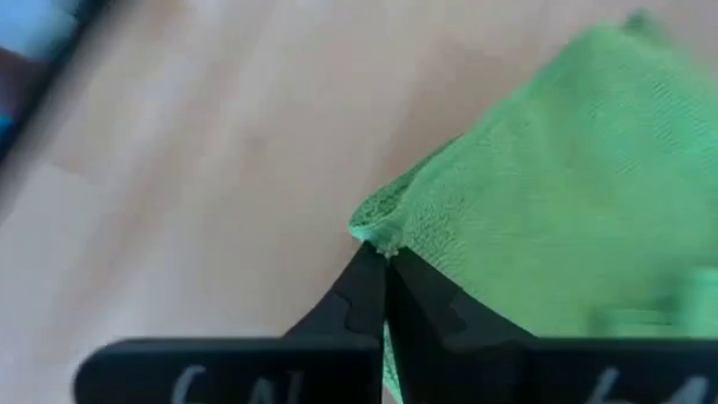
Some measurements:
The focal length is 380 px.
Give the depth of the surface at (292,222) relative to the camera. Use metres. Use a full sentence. The distance between the lens and the surface at (292,222) is 0.174 metres.
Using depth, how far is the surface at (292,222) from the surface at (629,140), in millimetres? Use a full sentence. The distance of the surface at (292,222) from the surface at (629,140) is about 147 millimetres.
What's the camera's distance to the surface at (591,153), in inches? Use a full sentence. The estimated depth of the surface at (591,153) from the camera is 6.3 inches.
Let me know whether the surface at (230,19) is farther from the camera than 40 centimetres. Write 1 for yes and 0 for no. 0
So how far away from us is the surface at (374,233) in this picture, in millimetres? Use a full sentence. From the viewpoint of this photo, the surface at (374,233) is 110 millimetres away.
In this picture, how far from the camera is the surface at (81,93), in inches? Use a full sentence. The distance between the lens and the surface at (81,93) is 8.1 inches.
